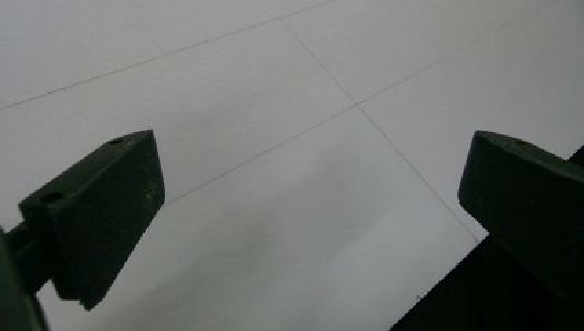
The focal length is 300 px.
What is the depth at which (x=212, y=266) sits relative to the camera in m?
0.14

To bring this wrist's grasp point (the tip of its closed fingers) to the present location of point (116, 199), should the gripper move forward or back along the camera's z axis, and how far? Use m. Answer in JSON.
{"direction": "back", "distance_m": 0.040}

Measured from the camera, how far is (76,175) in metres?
0.06

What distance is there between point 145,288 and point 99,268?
0.262 ft

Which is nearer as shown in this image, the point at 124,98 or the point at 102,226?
the point at 102,226

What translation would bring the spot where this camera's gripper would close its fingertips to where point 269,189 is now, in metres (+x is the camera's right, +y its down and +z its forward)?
(-0.017, 0.018, 0.054)

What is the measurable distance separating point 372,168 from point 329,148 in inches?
1.11

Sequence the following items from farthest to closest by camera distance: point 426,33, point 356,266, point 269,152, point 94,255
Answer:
point 426,33 > point 269,152 > point 356,266 > point 94,255

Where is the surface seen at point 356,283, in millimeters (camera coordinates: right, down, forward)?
(31, 58, 146)

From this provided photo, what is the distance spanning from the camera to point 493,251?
166 mm

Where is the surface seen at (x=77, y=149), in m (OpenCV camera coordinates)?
(-0.112, -0.008, 0.156)

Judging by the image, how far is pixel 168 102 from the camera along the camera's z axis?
0.18m

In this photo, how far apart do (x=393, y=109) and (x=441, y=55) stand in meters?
0.08

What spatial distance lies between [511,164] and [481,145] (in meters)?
0.01

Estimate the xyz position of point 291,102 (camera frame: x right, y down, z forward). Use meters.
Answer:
(-0.001, -0.040, 0.191)

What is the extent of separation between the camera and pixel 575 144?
0.21m

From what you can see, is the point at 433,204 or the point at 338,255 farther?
the point at 433,204

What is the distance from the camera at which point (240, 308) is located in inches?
5.25

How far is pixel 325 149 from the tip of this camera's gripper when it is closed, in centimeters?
7.3

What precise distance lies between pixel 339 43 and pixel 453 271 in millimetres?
169

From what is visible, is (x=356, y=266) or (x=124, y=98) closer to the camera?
(x=356, y=266)

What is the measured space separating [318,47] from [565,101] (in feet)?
0.65

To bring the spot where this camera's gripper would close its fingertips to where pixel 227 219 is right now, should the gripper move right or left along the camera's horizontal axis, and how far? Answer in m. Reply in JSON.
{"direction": "left", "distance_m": 0.037}

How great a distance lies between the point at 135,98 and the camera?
0.575ft

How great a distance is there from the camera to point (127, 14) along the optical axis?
8.05 inches

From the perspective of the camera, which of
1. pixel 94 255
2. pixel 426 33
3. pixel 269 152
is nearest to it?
pixel 94 255

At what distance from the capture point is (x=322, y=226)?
157mm
